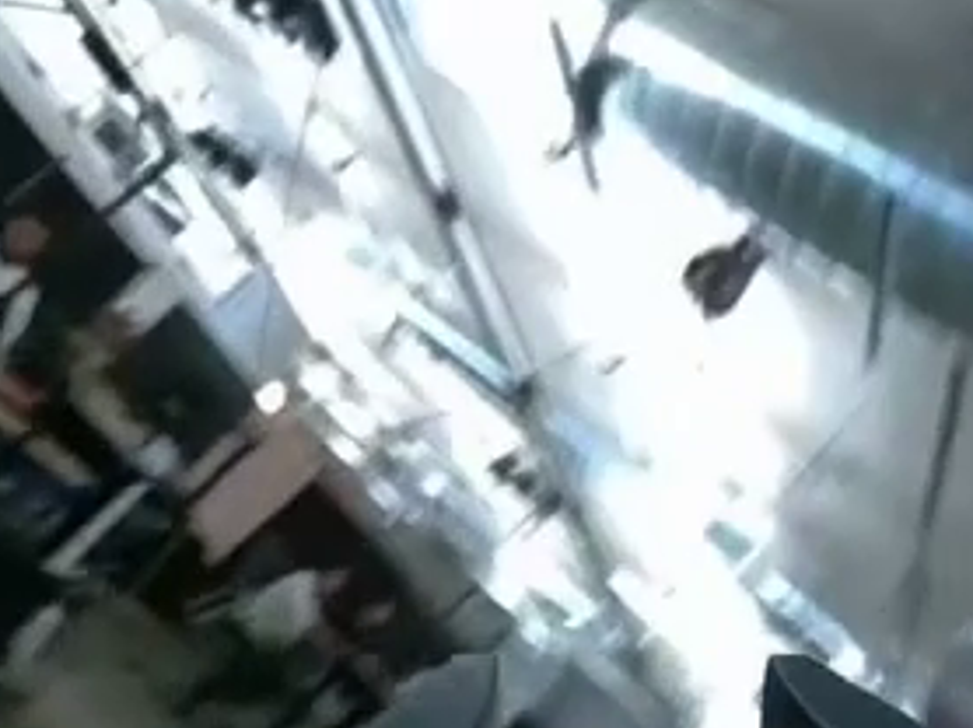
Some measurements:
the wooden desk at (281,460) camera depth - 514.7 centimetres
